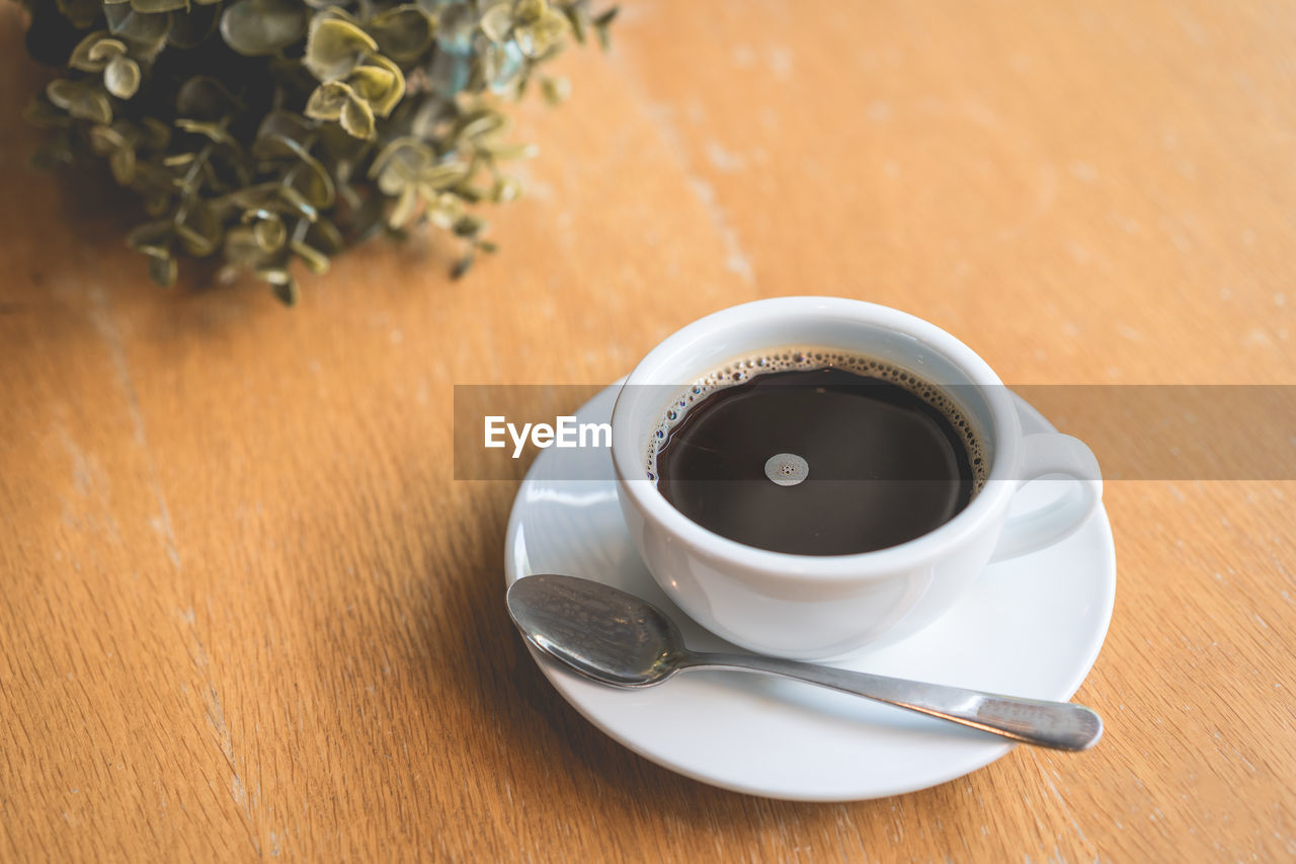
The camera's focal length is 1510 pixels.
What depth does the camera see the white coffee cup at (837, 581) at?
0.320 m, roughly.

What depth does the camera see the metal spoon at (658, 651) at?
0.350 m, roughly.

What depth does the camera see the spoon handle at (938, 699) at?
0.333 m, roughly.

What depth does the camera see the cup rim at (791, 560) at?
0.323 m, roughly.

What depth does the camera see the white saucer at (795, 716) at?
0.341 m, roughly.

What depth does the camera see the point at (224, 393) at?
0.459 m, roughly.

